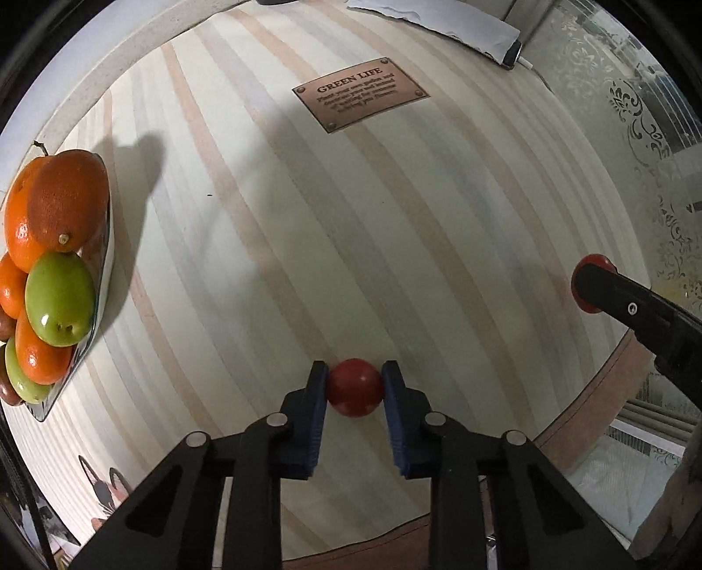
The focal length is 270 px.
Q1. I need to know if the surface at (521,366) is closer than 30 centimeters to the camera. Answer yes or no.
A1. Yes

Q2. Find the depth of the surface at (350,176). Roughly is fine.
A2. ~13 centimeters

Q3. distance from camera to the striped table at (395,246)? Roughly is fine.
A3. ~13 centimeters

Q4. What's the 3D distance the striped table at (395,246) to the surface at (450,261)? Roughly is fine.
A4. ~3 centimeters

Q5. camera to the surface at (267,217) distance pls
Roughly is fine.
A5. ~13 centimeters

Q6. Distance of the surface at (500,261) from the lens? Roughly is fine.
A6. ~13 centimeters

